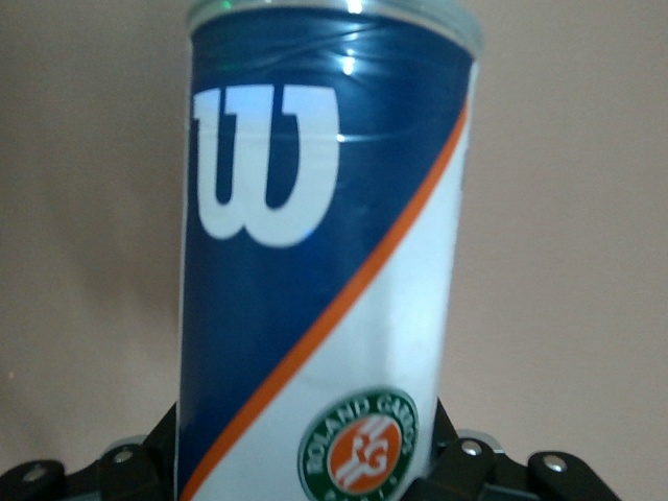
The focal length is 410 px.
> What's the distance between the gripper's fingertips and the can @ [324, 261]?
0.102 meters
